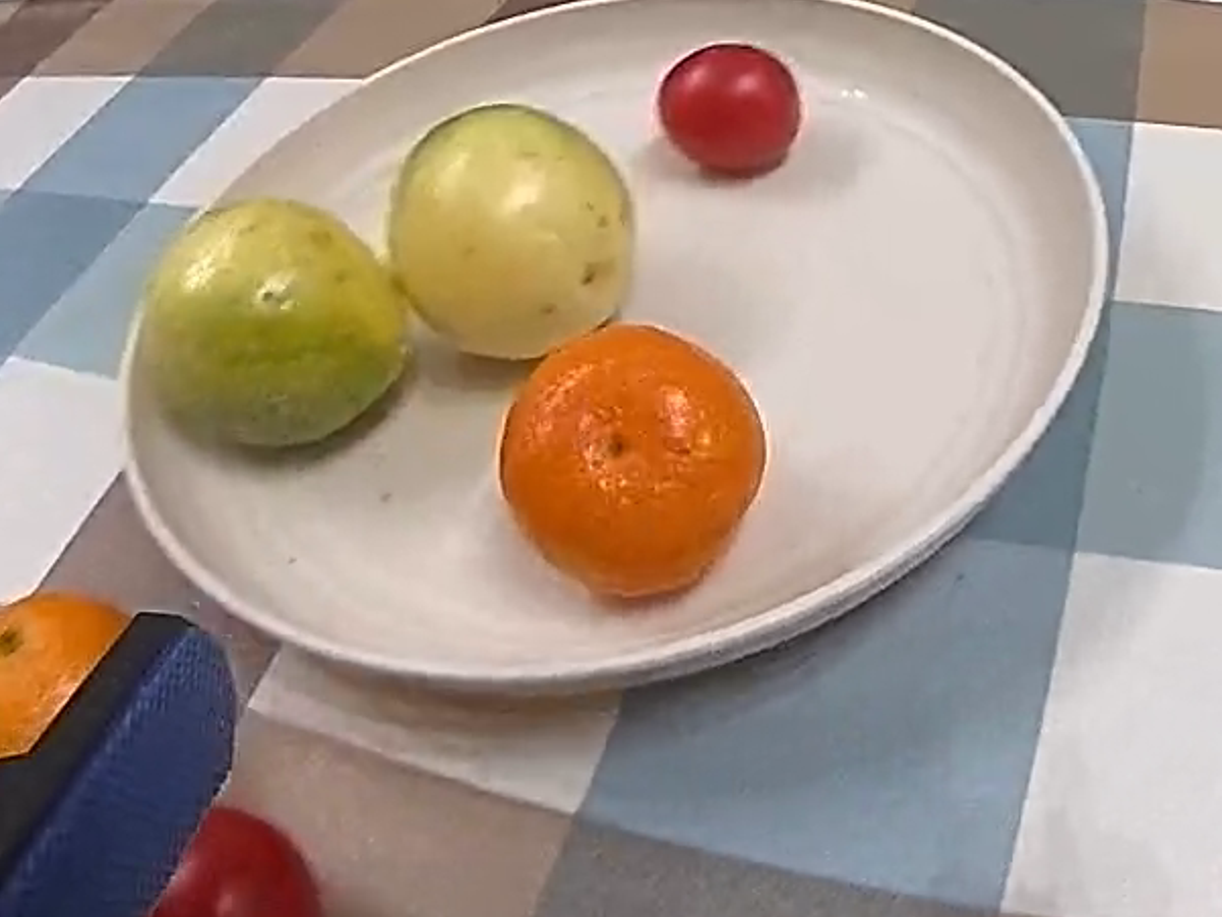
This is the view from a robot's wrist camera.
Before the grasp: does the red tomato at pixel (726, 102) fit within a 70mm grip aperture?
Options: No | Yes
Yes

Distance of the red tomato at pixel (726, 102) from the lens?
Options: 193mm | 271mm
271mm

Depth estimate for the cream plate at pixel (907, 285), please.
Options: 53mm | 24mm | 115mm | 250mm
250mm

